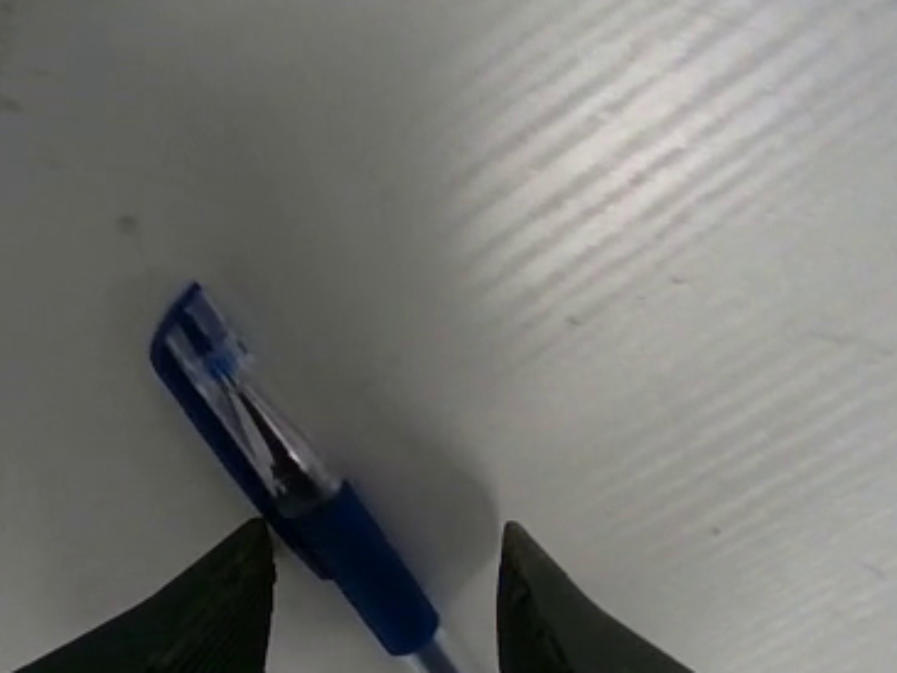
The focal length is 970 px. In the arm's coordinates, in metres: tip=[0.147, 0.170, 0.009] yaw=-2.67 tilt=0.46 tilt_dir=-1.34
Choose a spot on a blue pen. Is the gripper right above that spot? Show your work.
Blue pen: at (313, 507)
Where the gripper would land: (380, 541)
Error right in the picture ≈ -0.010 m
Error up in the picture ≈ 0.007 m
Picture right, in the arm's axes = (cos(yaw), sin(yaw)) = (cos(-2.67), sin(-2.67)) = (-0.891, -0.454)
Picture up, in the arm's axes = (-sin(yaw), cos(yaw)) = (0.454, -0.891)
Move = error right * picture right + error up * picture up = -0.010 * (-0.891, -0.454) + 0.007 * (0.454, -0.891) = (0.012, -0.002) m
Goal = tip + move = (0.147, 0.170) + (0.012, -0.002) = (0.159, 0.168) m
Distance to move = sqrt(0.012^2 + (-0.002)^2) = 0.012 m
Lined up (within 0.02 m)? 0.012 < 0.02, so yes
